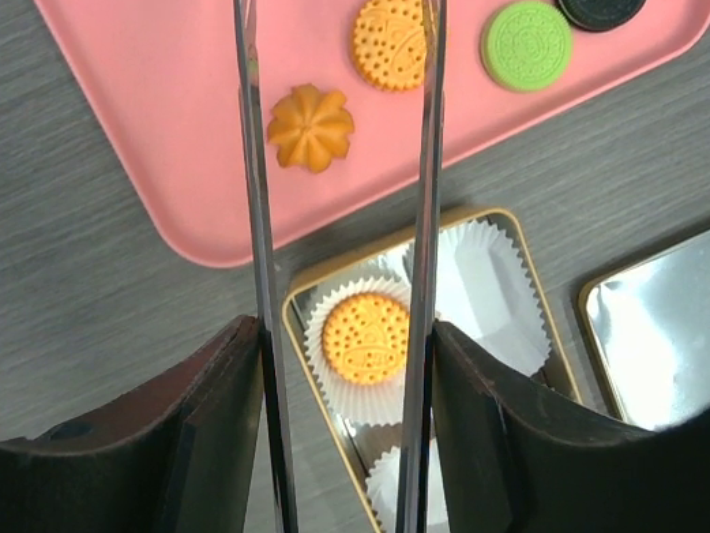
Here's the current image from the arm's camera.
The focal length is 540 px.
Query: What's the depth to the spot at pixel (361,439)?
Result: Somewhere near 29.5 centimetres.
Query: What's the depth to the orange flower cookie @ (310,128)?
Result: Somewhere near 25.8 centimetres.
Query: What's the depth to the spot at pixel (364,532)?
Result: Somewhere near 31.1 centimetres.
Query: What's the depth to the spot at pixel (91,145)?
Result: Somewhere near 26.7 centimetres.
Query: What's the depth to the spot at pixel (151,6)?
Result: Somewhere near 25.6 centimetres.
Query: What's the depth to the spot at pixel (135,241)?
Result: Somewhere near 27.6 centimetres.
